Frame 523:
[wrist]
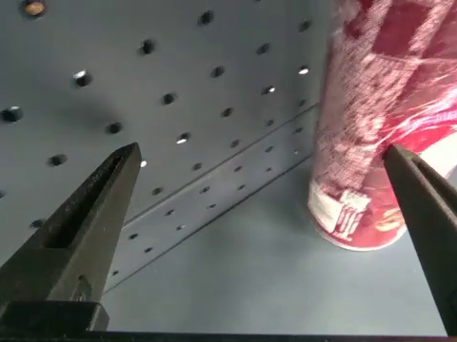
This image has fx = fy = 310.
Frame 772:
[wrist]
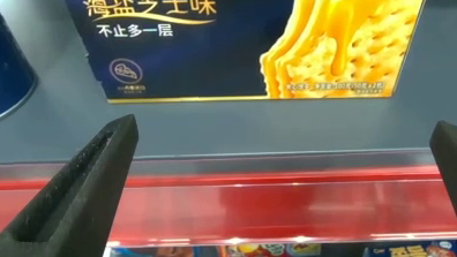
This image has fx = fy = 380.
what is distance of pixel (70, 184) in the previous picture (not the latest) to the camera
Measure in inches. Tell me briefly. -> It's about 5.2 in away.
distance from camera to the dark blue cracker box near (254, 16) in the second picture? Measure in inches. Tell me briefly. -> It's roughly 6.7 in from the lens.
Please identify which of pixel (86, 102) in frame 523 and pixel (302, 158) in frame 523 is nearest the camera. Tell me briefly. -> Pixel (86, 102) in frame 523 is nearer the lens.
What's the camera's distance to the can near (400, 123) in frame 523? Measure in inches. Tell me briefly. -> The depth is 4.5 in.
